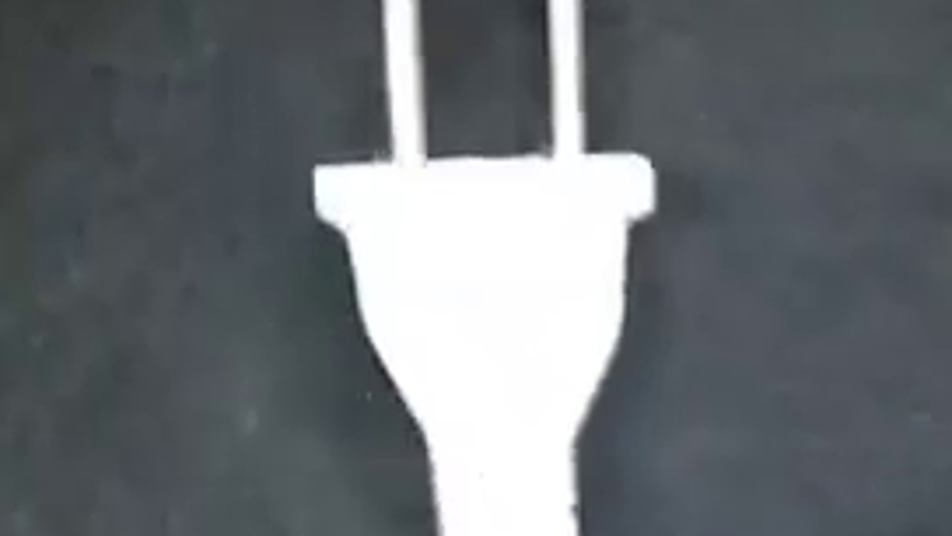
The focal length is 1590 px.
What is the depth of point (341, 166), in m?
0.127
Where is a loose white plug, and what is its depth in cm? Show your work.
Pixel: (484, 278)
Edge pixels: (368, 339), (628, 246)
Size in pixels = √((628 − 368)² + (339 − 246)²) = 276 px
True size ≈ 2.0 cm
Distance from the camera = focal length × true size / size in pixels = 1590 × 2.0 / 276 = 11.5 cm
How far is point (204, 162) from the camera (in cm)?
12.6
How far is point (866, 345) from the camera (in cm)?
13.8
